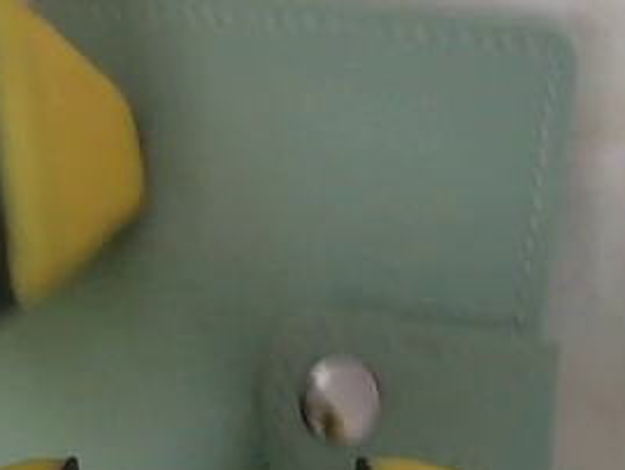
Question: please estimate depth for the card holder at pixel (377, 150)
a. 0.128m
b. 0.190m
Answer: a

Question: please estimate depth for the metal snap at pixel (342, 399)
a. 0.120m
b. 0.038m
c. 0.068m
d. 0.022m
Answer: a

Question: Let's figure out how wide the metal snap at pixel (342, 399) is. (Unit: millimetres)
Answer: 10mm

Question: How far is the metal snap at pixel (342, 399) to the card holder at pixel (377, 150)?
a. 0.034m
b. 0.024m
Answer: a

